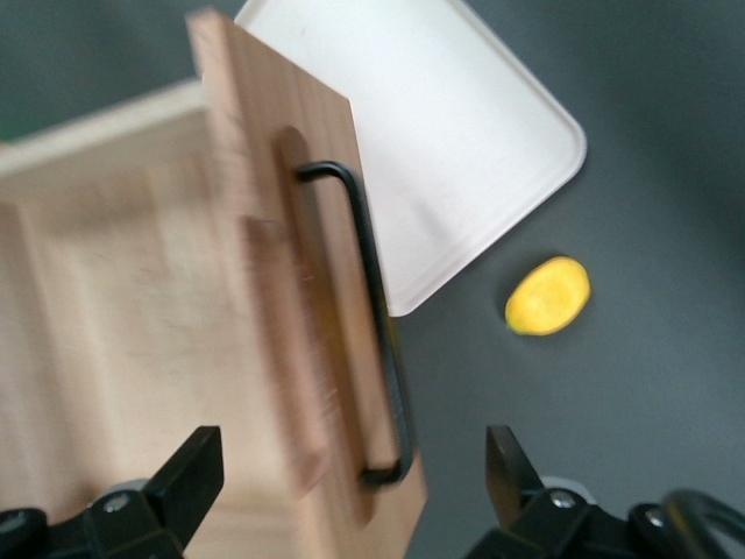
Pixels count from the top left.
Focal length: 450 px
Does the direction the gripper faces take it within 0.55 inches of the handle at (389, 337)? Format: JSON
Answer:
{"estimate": false}
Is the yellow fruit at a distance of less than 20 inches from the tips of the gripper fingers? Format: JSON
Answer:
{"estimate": true}
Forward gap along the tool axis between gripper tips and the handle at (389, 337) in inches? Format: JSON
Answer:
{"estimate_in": 2}
